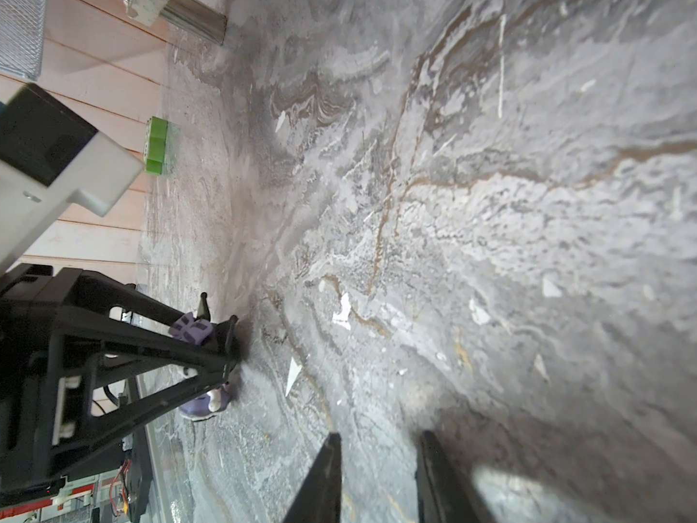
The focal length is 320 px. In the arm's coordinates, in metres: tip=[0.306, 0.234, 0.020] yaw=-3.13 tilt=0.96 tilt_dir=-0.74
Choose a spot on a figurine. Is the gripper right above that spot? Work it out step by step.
Figurine: at (193, 328)
Where the gripper would land: (411, 441)
Error right in the picture ~ -0.129 m
Error up in the picture ~ 0.028 m
Picture right, in the arm's axes = (cos(yaw), sin(yaw)) = (cos(-3.13), sin(-3.13)) = (-1.000, -0.012)
Picture up, in the arm's axes = (-sin(yaw), cos(yaw)) = (0.012, -1.000)
Move = error right * picture right + error up * picture up = -0.129 * (-1.000, -0.012) + 0.028 * (0.012, -1.000) = (0.129, -0.026) m
Target = tip + move = (0.306, 0.234) + (0.129, -0.026) = (0.435, 0.208) m
Length of the move = sqrt(0.129**2 + (-0.026)**2) = 0.132 m
Lined up (within 0.02 m)? 0.132 >= 0.02, so no
